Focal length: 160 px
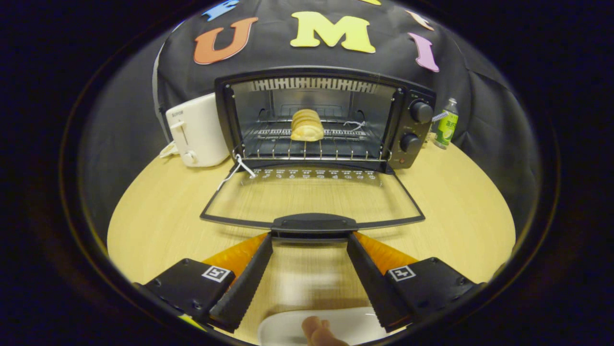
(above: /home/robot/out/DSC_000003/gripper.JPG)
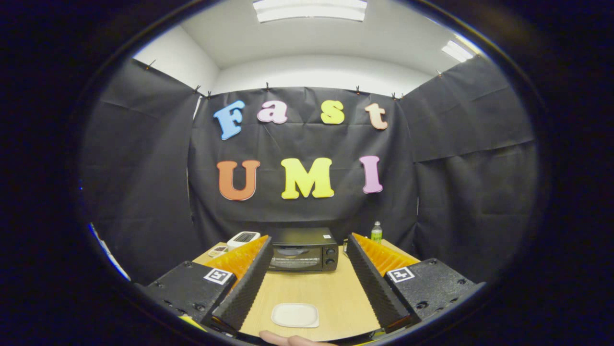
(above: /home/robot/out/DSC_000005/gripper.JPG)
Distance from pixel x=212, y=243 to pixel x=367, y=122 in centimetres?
164.7
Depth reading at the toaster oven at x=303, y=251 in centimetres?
56.1
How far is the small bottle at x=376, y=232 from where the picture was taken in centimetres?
72.3
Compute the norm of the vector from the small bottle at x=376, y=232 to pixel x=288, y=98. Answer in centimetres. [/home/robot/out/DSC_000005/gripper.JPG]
130.3
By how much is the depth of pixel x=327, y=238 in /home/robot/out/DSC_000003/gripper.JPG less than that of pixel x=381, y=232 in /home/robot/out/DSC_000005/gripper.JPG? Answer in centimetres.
58.6
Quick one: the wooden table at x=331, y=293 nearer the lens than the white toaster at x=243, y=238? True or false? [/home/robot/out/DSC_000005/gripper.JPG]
true
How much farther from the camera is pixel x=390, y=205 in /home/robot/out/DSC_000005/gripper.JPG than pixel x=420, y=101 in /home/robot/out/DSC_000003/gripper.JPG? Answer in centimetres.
90.2
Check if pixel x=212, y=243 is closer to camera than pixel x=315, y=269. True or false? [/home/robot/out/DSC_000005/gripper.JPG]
false
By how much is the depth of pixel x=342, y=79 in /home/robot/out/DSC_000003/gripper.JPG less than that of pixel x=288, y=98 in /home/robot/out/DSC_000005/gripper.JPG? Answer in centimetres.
101.4
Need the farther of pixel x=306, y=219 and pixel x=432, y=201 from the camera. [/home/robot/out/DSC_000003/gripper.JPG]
pixel x=432, y=201
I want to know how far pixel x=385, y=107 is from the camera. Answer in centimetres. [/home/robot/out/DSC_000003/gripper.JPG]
20.0
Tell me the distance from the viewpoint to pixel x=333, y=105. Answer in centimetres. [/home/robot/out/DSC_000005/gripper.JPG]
119.4
